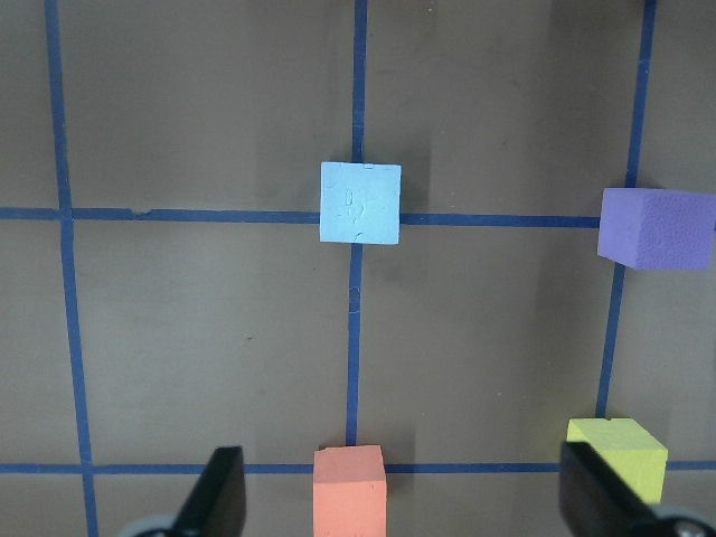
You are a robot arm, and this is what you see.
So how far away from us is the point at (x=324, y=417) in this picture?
0.481m
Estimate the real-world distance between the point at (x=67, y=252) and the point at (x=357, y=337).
0.258m
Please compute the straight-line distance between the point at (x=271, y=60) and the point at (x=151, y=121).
0.109m
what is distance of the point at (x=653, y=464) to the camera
0.438m
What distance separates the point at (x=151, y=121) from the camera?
0.422m
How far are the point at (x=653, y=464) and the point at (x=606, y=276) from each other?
0.163m
